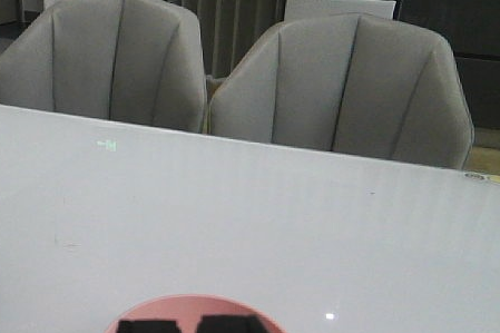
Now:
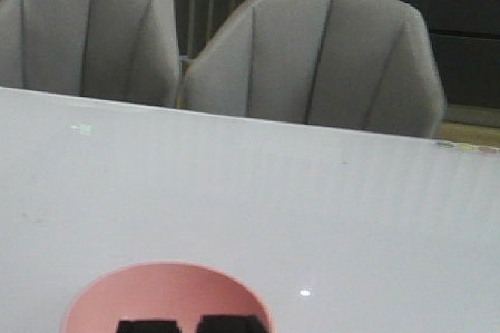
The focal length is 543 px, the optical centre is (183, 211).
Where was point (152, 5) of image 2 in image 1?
[178, 30]
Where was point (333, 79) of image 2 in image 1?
[359, 106]
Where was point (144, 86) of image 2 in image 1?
[170, 109]
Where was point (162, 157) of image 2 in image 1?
[188, 183]
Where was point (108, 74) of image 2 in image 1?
[135, 97]
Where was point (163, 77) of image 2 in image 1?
[189, 102]
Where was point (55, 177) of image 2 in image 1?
[84, 202]
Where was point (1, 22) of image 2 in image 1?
[34, 46]
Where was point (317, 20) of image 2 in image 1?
[344, 47]
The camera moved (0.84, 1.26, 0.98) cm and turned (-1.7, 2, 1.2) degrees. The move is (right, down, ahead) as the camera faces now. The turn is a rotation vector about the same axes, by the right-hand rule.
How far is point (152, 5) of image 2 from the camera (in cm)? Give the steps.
Match in image 1: (178, 30)
Lens distortion: small
Without the rotation = (178, 30) rotated by (1.7, -2, -1.2) degrees = (155, 12)
Parallax in y = 12 - 5 = 7 px, too small to triangulate
Depth by eye ≈ 113.4 cm
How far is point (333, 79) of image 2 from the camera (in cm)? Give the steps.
Match in image 1: (359, 106)
Lens distortion: small
Without the rotation = (359, 106) rotated by (1.7, -2, -1.2) degrees = (337, 87)
Parallax in y = 87 - 79 = 8 px, too small to triangulate
Depth by eye ≈ 109.9 cm
